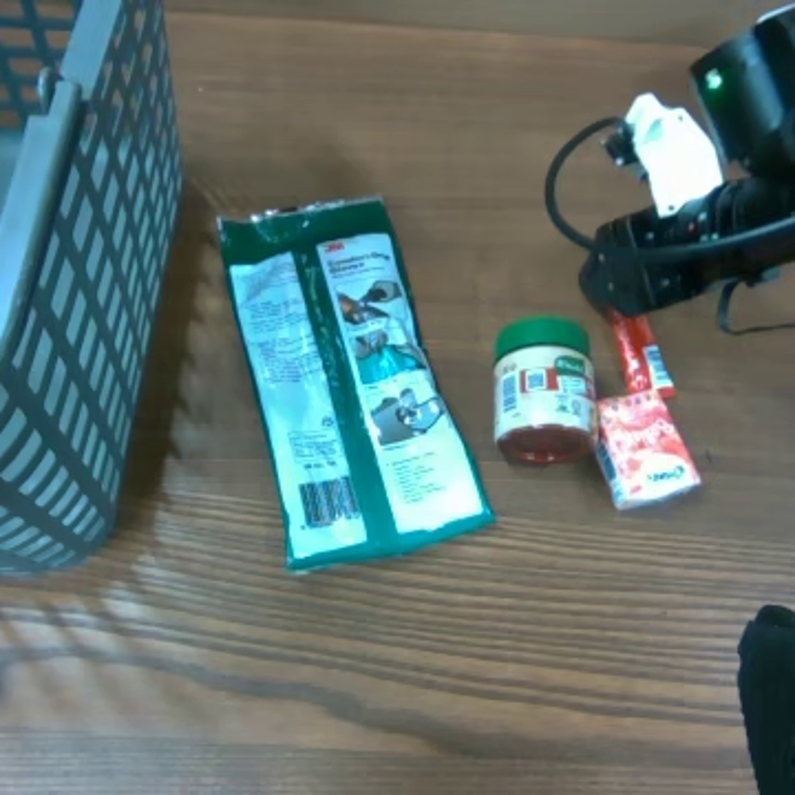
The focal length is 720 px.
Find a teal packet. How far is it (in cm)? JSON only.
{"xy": [374, 462], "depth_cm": 48.7}
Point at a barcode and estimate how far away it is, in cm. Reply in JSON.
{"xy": [330, 500], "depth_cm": 47.3}
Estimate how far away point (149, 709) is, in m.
0.430
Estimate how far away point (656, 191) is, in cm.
46.0
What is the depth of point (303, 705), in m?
0.433
